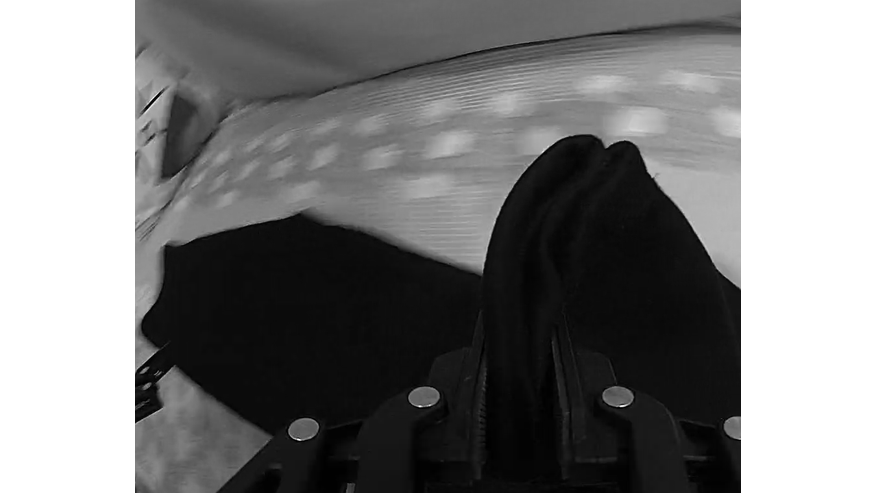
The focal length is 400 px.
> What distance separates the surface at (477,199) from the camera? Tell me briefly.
Around 36.3 centimeters.
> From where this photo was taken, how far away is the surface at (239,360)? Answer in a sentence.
It's 38.2 centimeters away.
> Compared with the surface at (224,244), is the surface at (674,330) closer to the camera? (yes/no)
yes
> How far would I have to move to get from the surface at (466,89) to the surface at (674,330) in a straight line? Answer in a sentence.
It's about 35.7 centimeters.
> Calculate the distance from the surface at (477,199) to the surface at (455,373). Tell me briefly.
Looks like 28.1 centimeters.
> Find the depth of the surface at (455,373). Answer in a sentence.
That's 9.3 centimeters.
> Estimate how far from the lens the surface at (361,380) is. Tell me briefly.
Somewhere near 30.9 centimeters.
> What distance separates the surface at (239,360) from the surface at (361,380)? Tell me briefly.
Approximately 16.9 centimeters.
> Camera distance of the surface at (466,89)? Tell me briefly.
Approximately 44.6 centimeters.
